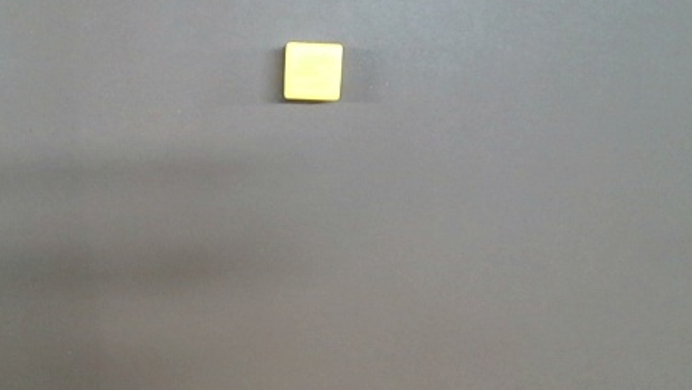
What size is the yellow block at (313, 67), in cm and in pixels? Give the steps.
True span ~ 5.0 cm
Opposite edges: (313, 44), (313, 100)
Apparent span = 100 - 44 = 56 px
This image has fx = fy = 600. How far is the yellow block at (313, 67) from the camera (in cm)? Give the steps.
Depth = focal length * true span / apparent span = 600 * 5.0 / 56 = 53.6 cm
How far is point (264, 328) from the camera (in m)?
0.643
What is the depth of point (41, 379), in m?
0.660
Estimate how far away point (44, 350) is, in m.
0.653
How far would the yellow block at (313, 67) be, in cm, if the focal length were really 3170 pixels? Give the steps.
Depth = focal length * true span / apparent span = 3170 * 5.0 / 56 = 283.0 cm
